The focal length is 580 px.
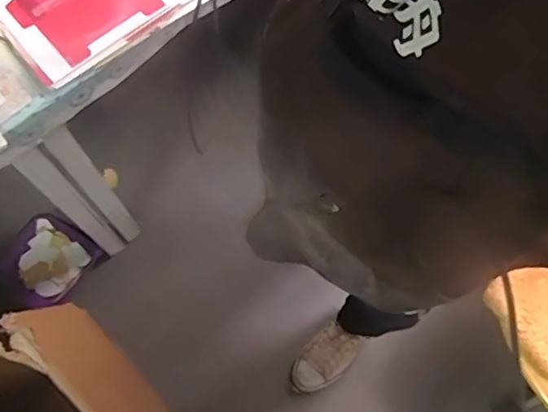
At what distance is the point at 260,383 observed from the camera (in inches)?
57.18

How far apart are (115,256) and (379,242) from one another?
1067 mm

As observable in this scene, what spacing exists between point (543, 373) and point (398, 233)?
0.666 m

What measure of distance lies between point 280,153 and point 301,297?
3.316 feet

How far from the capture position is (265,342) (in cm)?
147.5

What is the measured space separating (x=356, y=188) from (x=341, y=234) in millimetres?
96

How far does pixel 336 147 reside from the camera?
1.564 feet

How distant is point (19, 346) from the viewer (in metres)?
0.830

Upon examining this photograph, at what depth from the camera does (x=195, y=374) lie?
1.418 metres

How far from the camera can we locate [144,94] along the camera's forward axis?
1.259 m

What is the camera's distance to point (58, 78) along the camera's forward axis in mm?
763

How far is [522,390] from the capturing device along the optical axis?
1.419 meters

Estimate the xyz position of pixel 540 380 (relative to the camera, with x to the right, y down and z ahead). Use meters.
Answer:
(0.460, 0.299, 1.026)

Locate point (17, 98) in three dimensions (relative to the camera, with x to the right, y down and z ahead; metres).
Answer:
(-0.340, -0.144, 0.765)

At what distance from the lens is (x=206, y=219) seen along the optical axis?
1.513 metres

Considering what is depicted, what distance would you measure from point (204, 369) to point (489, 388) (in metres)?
0.697

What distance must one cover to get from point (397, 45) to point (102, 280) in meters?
1.247

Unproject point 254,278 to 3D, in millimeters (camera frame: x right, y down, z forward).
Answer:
(-49, 180, 1483)
